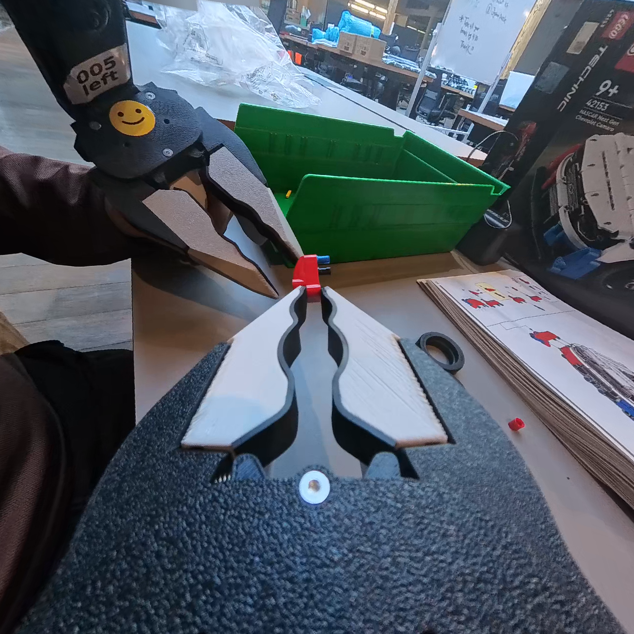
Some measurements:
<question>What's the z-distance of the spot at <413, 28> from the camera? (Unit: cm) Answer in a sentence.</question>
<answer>The distance between the lens and the spot at <413, 28> is 416.0 centimeters.</answer>
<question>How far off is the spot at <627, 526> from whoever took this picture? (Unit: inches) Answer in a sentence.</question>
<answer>From where the picture was taken, the spot at <627, 526> is about 7.0 inches away.</answer>
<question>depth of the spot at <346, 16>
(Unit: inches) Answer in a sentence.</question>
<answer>The range from the camera to the spot at <346, 16> is 104.0 inches.</answer>
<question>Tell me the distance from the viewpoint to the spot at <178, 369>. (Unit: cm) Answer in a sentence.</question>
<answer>The camera sees the spot at <178, 369> at a depth of 18.8 centimeters.</answer>
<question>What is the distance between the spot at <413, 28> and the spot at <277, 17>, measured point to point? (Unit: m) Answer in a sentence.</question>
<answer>Taking depth into account, the spot at <413, 28> and the spot at <277, 17> are 3.405 meters apart.</answer>
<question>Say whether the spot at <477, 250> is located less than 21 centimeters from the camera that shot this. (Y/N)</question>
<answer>N</answer>
